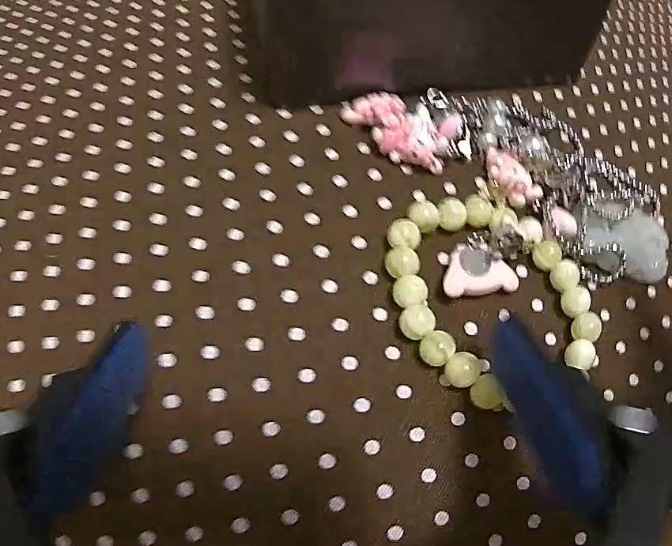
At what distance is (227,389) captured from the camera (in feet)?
0.399

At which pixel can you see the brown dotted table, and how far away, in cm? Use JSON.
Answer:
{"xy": [173, 208], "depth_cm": 14.6}

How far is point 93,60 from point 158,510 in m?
0.176

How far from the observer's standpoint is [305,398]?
0.122 meters

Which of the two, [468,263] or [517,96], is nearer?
[468,263]

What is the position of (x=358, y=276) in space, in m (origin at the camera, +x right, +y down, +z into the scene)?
(0.006, 0.001, 0.140)

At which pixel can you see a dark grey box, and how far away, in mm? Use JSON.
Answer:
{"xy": [418, 10], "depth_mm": 143}

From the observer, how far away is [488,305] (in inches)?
5.45

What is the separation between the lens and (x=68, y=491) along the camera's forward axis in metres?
0.069

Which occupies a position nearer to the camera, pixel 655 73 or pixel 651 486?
pixel 651 486

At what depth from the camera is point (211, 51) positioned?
182mm

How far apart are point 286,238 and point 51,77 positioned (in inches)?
5.13

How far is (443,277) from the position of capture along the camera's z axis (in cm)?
14.2

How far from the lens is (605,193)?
159mm

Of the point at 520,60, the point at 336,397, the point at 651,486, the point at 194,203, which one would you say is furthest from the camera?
the point at 520,60

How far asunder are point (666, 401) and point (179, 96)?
20.1cm

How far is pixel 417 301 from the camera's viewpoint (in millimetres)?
134

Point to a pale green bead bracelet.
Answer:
(415, 292)

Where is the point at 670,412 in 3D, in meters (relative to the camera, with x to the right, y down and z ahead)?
(0.104, 0.049, 0.123)

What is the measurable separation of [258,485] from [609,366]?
105 millimetres
